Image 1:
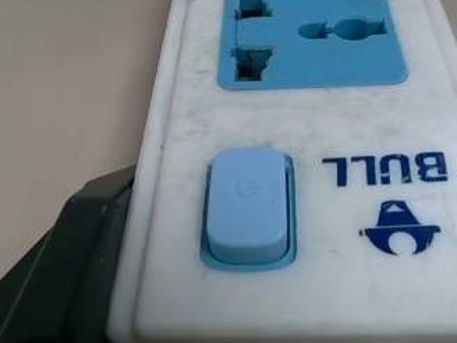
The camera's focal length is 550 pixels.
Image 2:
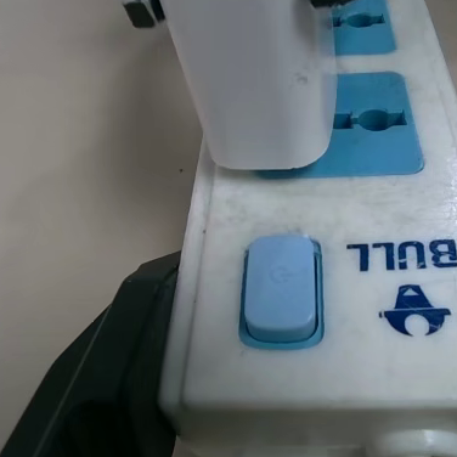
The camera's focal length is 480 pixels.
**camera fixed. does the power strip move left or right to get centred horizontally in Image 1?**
left

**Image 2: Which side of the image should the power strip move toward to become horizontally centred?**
left

